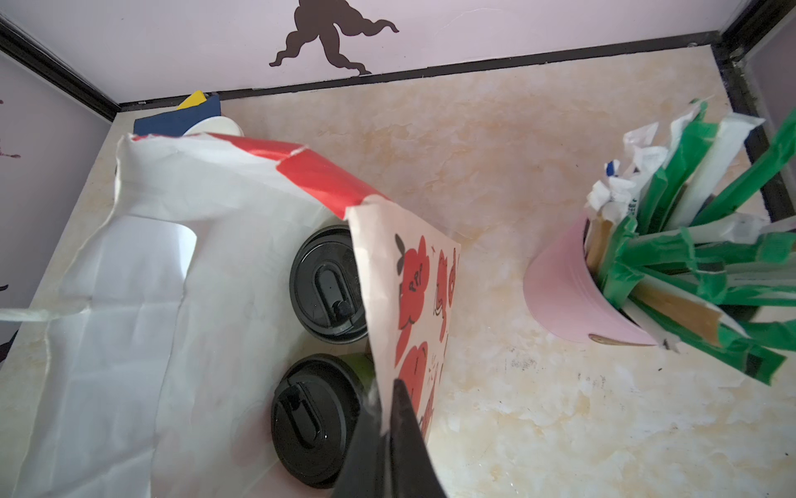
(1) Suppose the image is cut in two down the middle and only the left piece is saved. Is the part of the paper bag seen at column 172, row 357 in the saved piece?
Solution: yes
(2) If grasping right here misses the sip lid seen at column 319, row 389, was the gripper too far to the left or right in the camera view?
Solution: right
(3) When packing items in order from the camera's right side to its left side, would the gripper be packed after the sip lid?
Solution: no
